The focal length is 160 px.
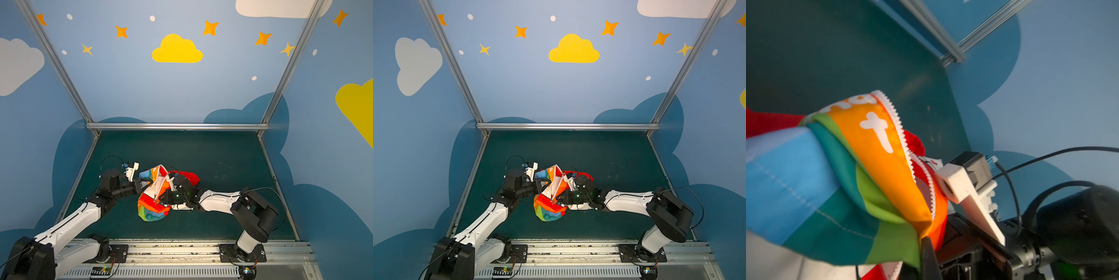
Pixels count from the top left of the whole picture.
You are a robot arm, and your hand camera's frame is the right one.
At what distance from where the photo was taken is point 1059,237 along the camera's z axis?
163 millimetres

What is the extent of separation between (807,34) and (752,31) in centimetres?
7.0

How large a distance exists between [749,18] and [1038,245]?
0.42 meters

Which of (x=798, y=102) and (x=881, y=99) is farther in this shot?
(x=798, y=102)

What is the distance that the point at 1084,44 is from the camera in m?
0.59

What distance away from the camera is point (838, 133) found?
0.289 feet

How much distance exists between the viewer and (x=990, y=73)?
2.415ft

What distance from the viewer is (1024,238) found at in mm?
179

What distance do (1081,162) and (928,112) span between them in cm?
56.3

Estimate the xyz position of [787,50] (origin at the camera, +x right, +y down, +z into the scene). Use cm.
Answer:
(-19.9, -11.4, 20.9)

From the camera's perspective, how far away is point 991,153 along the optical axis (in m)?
0.75

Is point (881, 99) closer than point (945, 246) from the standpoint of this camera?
Yes

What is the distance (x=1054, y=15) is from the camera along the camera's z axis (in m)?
0.63

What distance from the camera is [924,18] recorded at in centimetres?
50.3

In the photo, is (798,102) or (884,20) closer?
(798,102)

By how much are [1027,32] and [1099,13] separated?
17.9 cm

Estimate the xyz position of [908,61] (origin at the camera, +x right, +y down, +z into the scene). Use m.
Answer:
(-0.077, -0.218, 0.489)
